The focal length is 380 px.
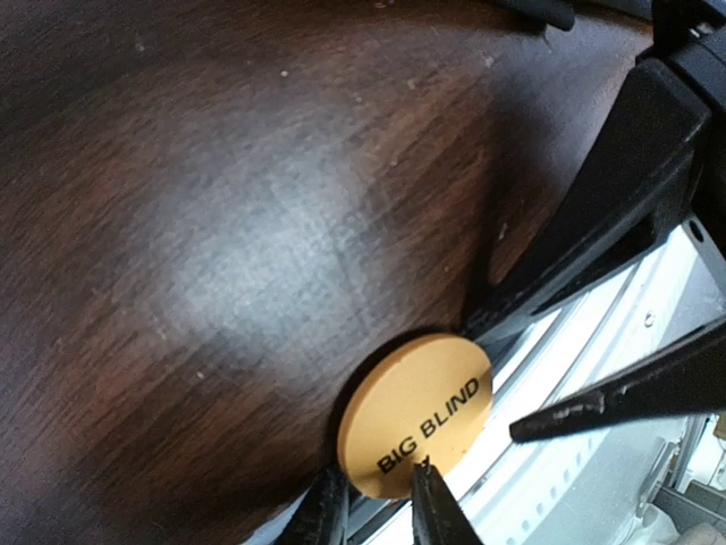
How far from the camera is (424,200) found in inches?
3.25

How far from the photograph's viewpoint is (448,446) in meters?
0.094

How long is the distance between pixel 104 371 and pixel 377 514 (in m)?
0.084

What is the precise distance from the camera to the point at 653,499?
40.8 centimetres

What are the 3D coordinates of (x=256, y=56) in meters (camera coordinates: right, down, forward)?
(-0.021, -0.040, 0.057)

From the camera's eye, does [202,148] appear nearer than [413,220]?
Yes

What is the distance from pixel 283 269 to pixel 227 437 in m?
0.036

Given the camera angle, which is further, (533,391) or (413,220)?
(533,391)

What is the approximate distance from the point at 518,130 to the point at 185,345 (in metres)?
0.096

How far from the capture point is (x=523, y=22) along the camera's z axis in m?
0.088

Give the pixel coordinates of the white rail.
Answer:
[551,460]

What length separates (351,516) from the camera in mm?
91

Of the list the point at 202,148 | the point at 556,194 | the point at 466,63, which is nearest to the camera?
the point at 202,148

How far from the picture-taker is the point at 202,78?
5.3 centimetres

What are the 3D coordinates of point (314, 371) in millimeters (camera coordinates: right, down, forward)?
(-12, 18, 77)

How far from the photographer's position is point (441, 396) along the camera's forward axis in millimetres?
89

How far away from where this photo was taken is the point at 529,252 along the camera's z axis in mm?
80

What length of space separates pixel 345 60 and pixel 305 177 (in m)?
0.025
